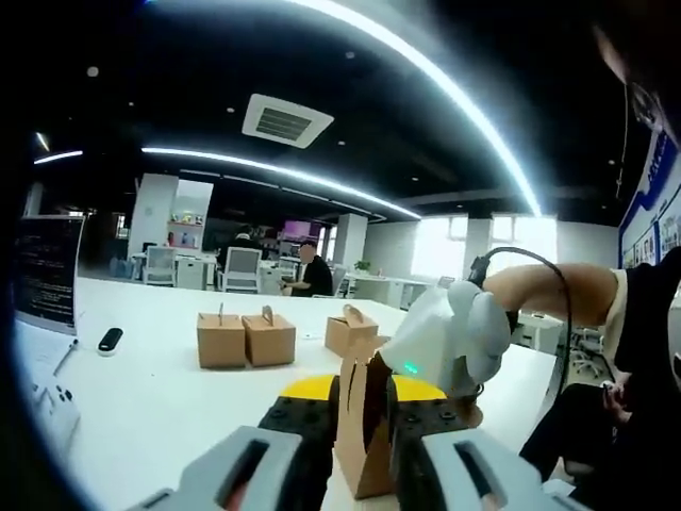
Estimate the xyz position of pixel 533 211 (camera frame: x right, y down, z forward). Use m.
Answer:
(3.442, -1.242, 3.270)

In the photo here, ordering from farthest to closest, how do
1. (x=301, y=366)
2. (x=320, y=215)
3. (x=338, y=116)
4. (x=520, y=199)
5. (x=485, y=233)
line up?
1. (x=320, y=215)
2. (x=485, y=233)
3. (x=520, y=199)
4. (x=338, y=116)
5. (x=301, y=366)

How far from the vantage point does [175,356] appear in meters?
0.324

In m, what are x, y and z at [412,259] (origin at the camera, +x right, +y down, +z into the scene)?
(1.449, -0.413, 5.809)

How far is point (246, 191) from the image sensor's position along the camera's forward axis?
4766 mm

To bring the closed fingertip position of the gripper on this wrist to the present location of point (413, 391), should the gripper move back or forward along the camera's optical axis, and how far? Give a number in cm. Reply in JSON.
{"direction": "back", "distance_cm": 3.5}

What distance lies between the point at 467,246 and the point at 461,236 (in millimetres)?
314

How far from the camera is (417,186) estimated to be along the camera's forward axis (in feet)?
12.935

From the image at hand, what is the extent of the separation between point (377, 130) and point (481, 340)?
276.4 centimetres

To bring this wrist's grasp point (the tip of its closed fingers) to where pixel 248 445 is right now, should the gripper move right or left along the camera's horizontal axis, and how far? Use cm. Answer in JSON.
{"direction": "left", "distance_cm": 3.0}

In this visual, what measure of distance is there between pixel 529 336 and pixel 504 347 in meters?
4.113

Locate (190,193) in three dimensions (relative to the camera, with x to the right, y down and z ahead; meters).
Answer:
(-2.902, -1.427, 2.945)

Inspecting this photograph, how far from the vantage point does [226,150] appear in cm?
269.1

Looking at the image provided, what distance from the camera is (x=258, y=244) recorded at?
2635 mm

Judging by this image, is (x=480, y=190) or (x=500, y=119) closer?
(x=500, y=119)

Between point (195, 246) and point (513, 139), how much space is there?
15.682 feet

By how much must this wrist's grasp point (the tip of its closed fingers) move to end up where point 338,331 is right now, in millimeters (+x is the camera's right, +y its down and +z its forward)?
(-43, 89, 419)

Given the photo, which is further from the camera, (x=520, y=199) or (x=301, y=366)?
(x=520, y=199)

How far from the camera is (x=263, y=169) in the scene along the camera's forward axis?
376.6cm

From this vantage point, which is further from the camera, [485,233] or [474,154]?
[485,233]

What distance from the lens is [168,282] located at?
7.458 feet

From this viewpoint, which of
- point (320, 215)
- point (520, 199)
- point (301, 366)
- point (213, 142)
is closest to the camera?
point (301, 366)

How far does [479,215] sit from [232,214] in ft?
19.050

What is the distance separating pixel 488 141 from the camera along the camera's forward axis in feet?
6.451

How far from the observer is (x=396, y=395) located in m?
0.086

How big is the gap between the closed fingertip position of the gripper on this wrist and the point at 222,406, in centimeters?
27.3

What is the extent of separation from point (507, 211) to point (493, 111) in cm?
327.2
